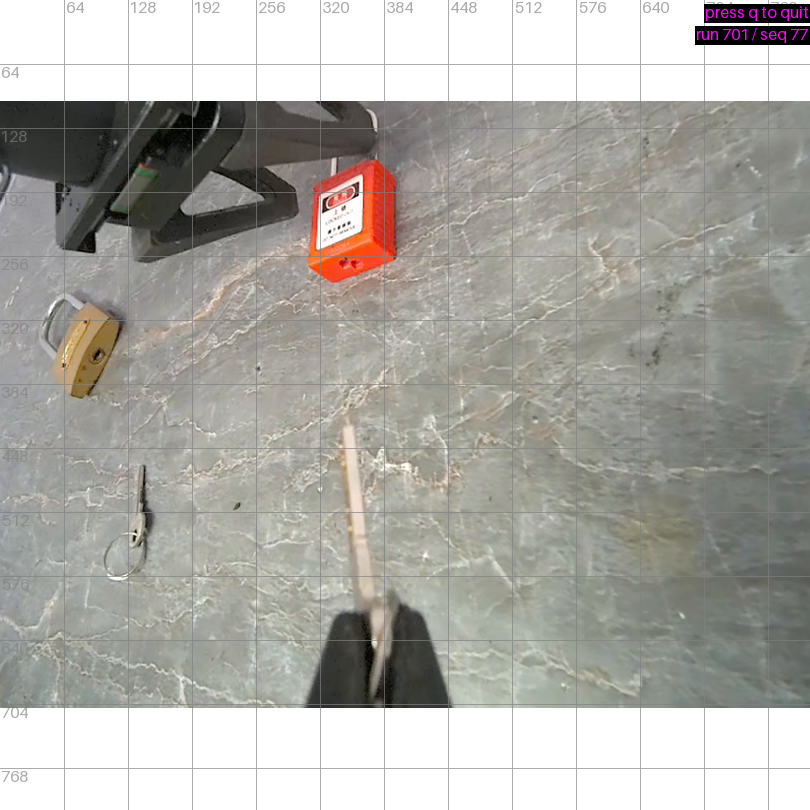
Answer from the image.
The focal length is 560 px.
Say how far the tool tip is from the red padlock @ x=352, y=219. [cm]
18.9
